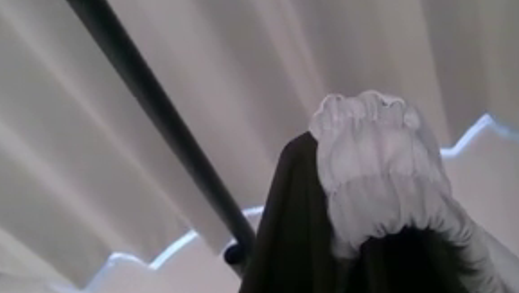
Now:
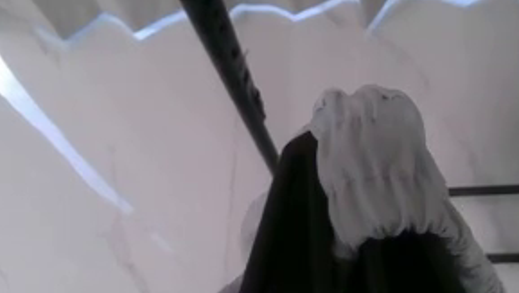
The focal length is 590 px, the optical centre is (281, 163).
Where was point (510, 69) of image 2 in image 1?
[517, 200]
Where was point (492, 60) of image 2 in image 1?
[497, 196]
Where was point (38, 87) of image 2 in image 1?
out of view
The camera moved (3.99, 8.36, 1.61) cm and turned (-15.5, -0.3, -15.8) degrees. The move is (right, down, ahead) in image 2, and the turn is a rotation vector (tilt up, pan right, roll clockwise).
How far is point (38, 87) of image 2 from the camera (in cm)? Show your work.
Match in image 1: out of view, so can't triangulate
Depth ≈ 155.3 cm
